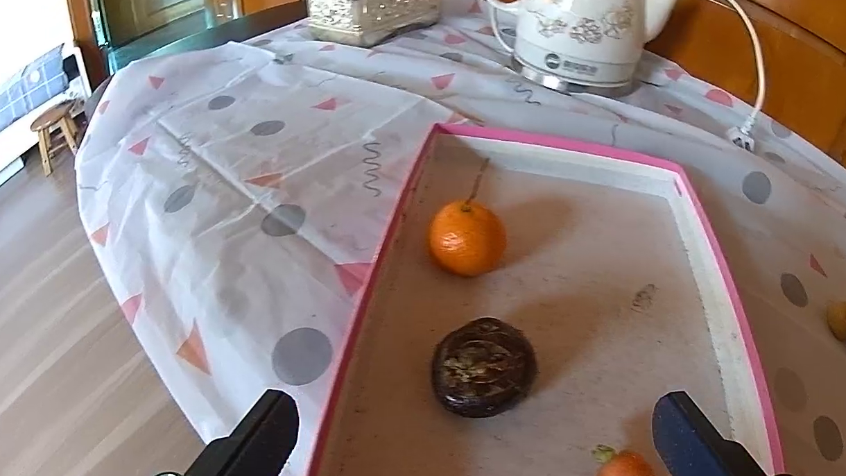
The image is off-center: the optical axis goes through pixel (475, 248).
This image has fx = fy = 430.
<question>Relative to the camera, where is the white kettle? Axes are x right, y down, z forward; units are cm.</question>
<answer>(11.2, -26.2, 37.0)</answer>
